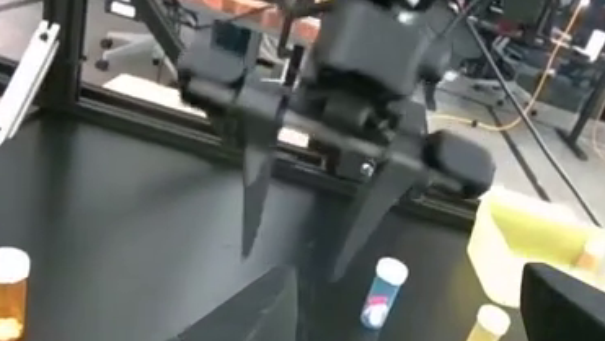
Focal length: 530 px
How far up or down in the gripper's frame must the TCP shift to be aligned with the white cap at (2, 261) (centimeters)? Down 9.2 cm
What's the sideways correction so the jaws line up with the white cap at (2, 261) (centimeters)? Left 23.5 cm
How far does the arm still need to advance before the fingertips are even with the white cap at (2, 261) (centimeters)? 19.2 cm
